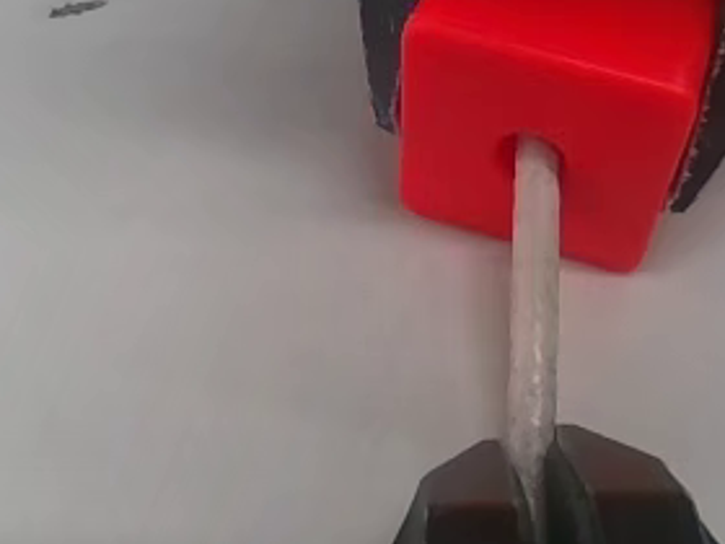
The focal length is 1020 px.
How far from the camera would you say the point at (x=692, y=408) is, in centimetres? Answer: 10 cm
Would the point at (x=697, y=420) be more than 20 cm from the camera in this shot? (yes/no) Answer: no
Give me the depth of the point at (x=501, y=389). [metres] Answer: 0.11 m
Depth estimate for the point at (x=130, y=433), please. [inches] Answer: 4 in
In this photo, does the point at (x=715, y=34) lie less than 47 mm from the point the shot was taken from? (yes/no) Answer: no
